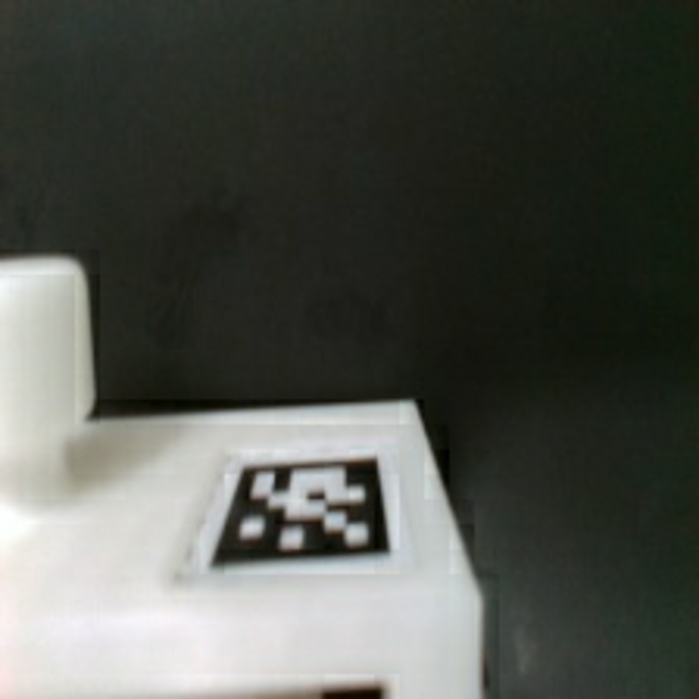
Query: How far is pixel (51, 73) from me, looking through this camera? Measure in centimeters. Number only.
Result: 8.4
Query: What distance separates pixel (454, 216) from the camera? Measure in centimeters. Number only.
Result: 8.9
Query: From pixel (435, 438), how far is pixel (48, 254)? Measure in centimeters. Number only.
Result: 7.2
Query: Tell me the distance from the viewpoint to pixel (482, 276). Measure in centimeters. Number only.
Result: 9.0
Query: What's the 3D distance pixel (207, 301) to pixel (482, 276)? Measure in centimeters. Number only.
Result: 5.0
